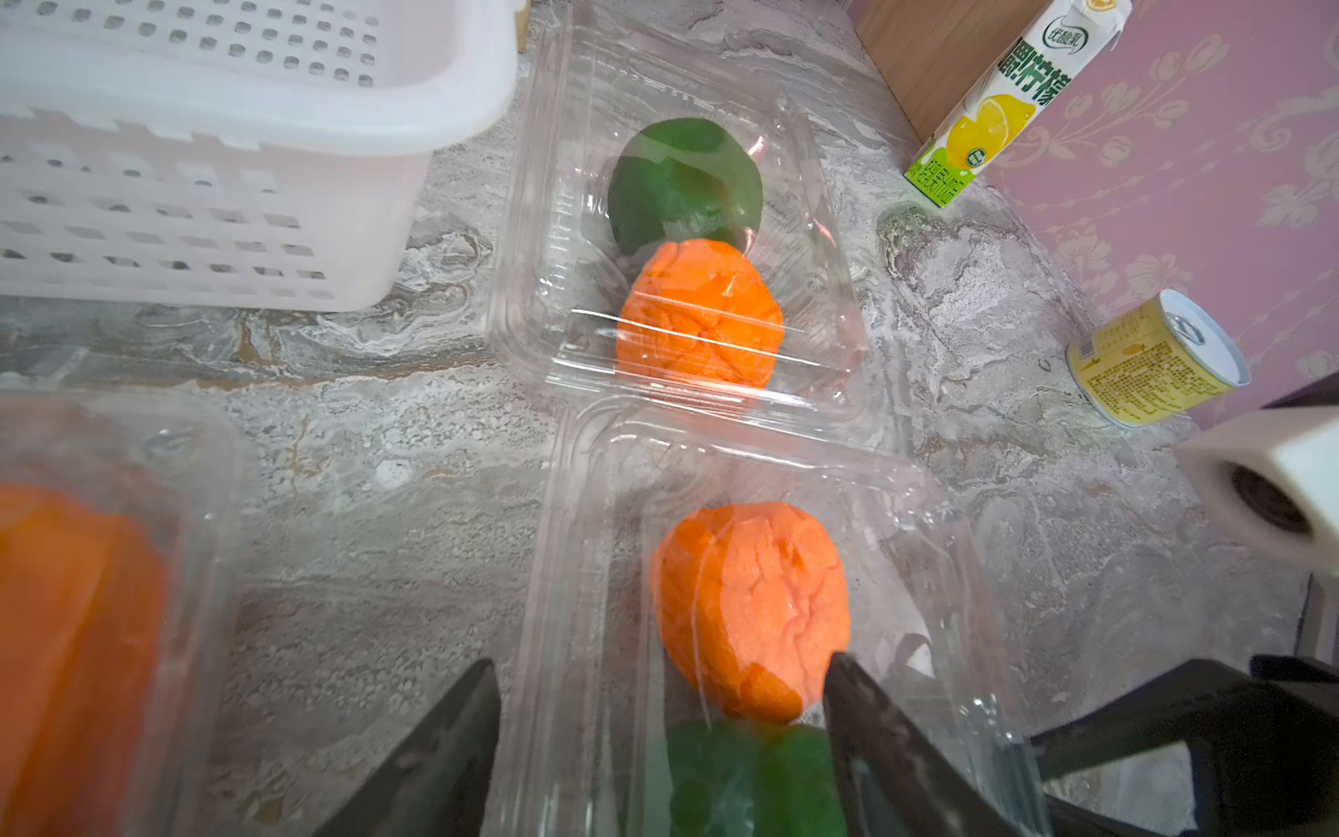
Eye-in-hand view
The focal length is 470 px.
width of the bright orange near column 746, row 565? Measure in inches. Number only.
2
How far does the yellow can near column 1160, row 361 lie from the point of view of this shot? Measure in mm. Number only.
315
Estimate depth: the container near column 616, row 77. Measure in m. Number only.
0.31
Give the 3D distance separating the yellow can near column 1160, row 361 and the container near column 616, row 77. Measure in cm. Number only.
41
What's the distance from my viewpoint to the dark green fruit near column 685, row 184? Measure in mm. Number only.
200
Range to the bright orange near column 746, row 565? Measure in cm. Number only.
14
